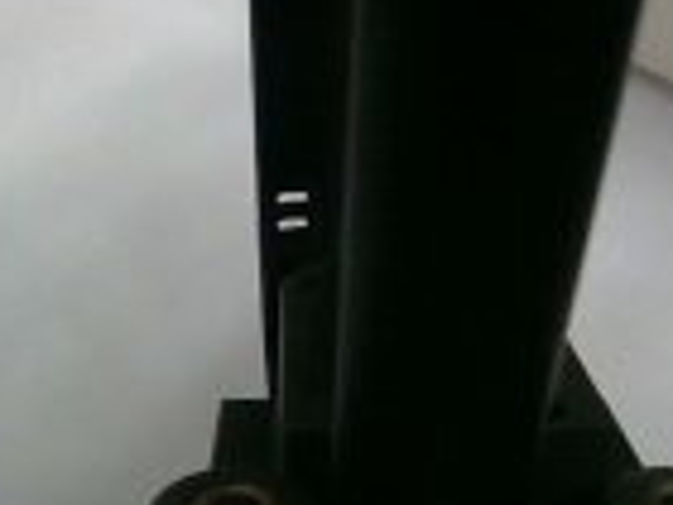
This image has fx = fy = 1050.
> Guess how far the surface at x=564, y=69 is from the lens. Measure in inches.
I'd estimate 2.1 in.
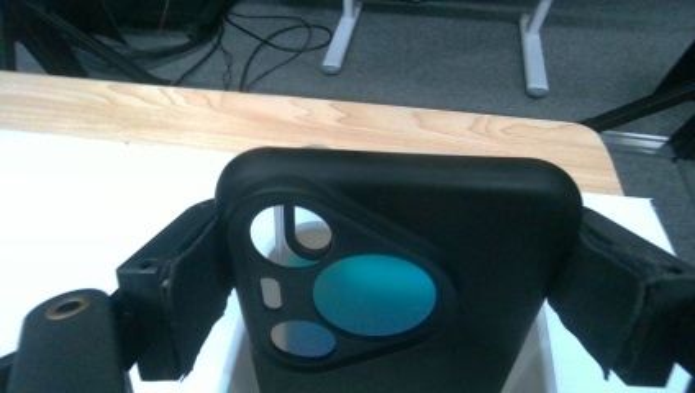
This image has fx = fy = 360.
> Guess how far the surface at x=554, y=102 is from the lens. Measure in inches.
I'd estimate 48.9 in.
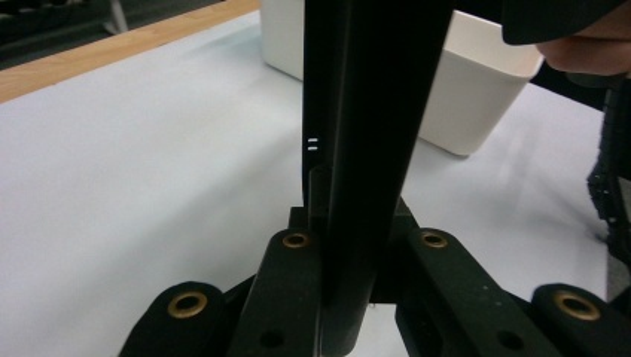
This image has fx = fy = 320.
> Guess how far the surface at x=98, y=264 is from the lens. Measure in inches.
I'd estimate 8.1 in.
